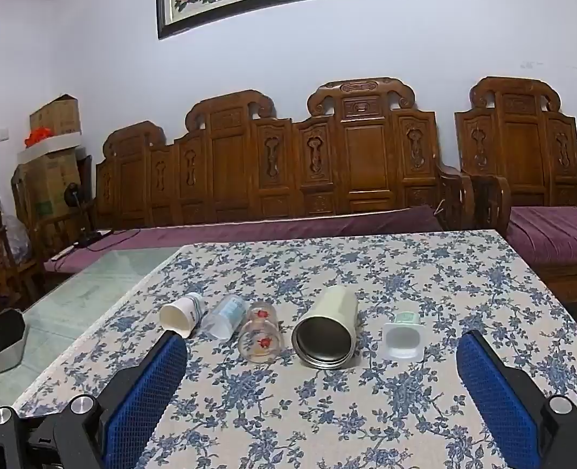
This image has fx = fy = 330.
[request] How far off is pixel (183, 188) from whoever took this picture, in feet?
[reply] Roughly 6.0 ft.
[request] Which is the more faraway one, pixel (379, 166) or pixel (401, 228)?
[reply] Pixel (379, 166).
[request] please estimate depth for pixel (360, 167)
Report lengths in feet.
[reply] Roughly 5.1 ft.
